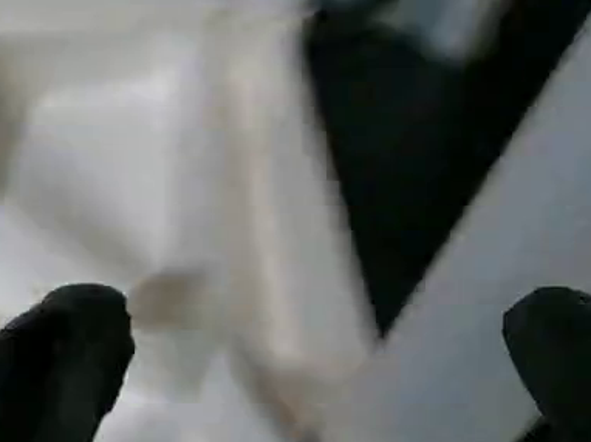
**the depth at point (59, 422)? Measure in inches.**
~2.8 in

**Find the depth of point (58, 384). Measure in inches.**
~2.8 in

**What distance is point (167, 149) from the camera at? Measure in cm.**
~28.2 cm

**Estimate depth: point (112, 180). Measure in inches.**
~10.2 in

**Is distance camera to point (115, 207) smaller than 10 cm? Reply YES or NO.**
NO

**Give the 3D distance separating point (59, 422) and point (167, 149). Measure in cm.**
~22.1 cm

